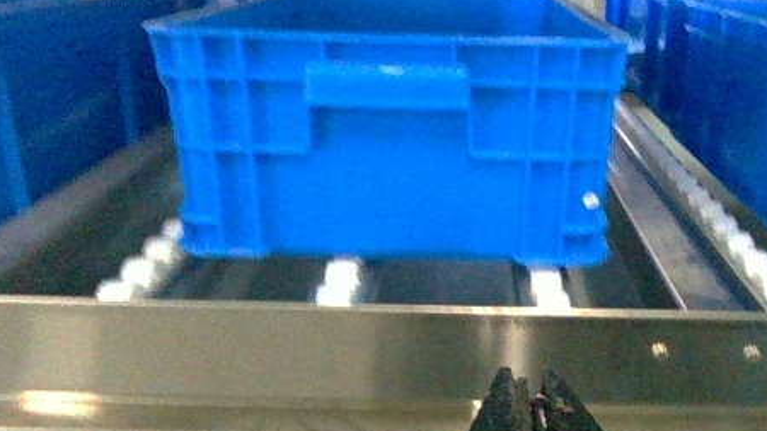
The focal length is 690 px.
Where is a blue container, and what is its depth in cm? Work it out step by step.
Location: (363, 113)
Endpoints: (172, 111), (610, 121)
Size in pixels = √((610 - 172)² + (121 - 111)²) = 438 px
Actual size ≈ 29.0 cm
Depth = focal length × actual size / size in pixels = 690 × 29.0 / 438 = 45.7 cm
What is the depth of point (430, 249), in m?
0.500
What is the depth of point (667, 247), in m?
0.489
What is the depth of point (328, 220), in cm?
48.9
